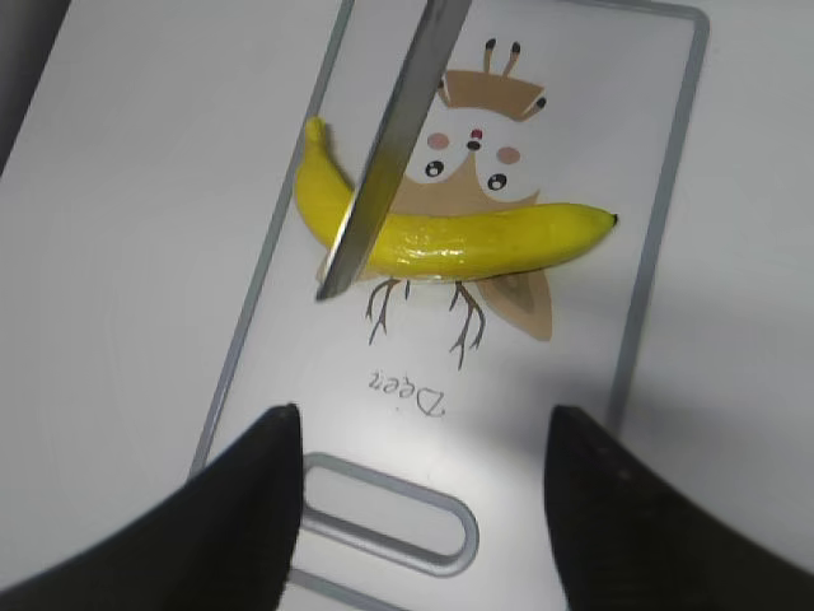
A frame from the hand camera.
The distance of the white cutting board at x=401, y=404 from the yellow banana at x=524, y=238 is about 115 millimetres.
